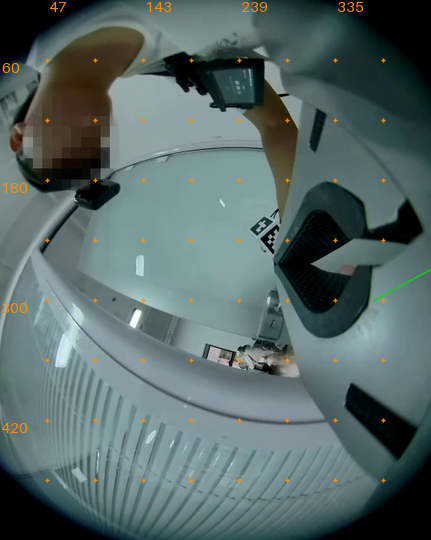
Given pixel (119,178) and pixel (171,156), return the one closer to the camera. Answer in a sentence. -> Pixel (171,156) is in front.
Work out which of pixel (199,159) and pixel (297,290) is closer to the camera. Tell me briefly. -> Pixel (297,290).
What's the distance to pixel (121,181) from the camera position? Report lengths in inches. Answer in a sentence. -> I'd estimate 30.1 inches.
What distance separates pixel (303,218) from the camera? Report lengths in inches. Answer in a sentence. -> The camera is 2.5 inches from pixel (303,218).
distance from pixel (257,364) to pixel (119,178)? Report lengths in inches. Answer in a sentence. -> It comes to 135.0 inches.
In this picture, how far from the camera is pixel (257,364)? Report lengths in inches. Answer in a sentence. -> Pixel (257,364) sits about 85.0 inches away.
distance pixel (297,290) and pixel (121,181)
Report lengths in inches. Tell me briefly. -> approx 51.2 inches
